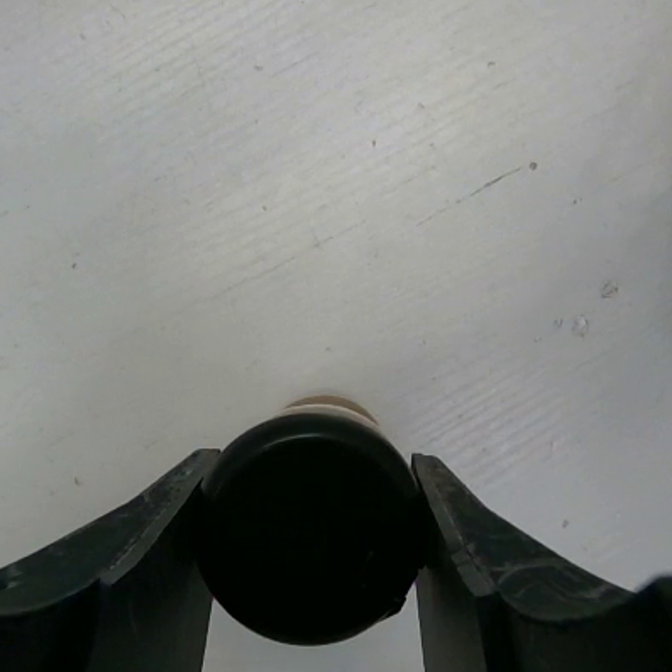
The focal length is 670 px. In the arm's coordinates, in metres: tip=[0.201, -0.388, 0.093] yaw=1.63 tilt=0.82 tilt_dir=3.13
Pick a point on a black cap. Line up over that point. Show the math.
Black cap: at (312, 523)
Spot straight below the gripper: (317, 468)
Offset right in the image ≈ -0.001 m
Offset up in the image ≈ -0.005 m
Image right, in the arm's axes = (cos(yaw), sin(yaw)) = (cos(1.63), sin(1.63)) = (-0.059, 0.998)
Image up, in the arm's axes = (-sin(yaw), cos(yaw)) = (-0.998, -0.059)
Move = offset right * image right + offset up * image up = -0.001 * (-0.059, 0.998) + (-0.005) * (-0.998, -0.059) = (0.005, -0.001) m
Goal = tip + move = (0.201, -0.388) + (0.005, -0.001) = (0.206, -0.389) m
Length of the move = sqrt(0.005^2 + (-0.001)^2) = 0.005 m
Lined up before moving (within 0.02 m)? 0.005 < 0.02, so yes
